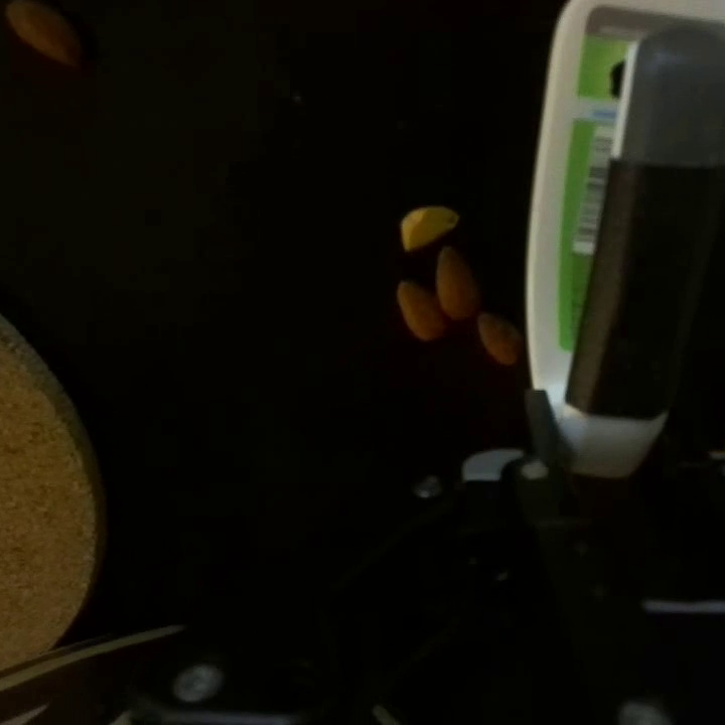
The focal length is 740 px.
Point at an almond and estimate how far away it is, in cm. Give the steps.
Location: (417, 303)
Edges: (407, 281), (433, 339)
Size in pixels = √((433 - 407)² + (339 - 281)²) = 64 px
Physical size ≈ 1.8 cm
Depth = focal length × physical size / size in pixels = 740 × 1.8 / 64 = 20.8 cm
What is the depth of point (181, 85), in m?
0.184
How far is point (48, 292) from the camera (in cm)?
20.6
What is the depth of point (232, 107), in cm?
18.7
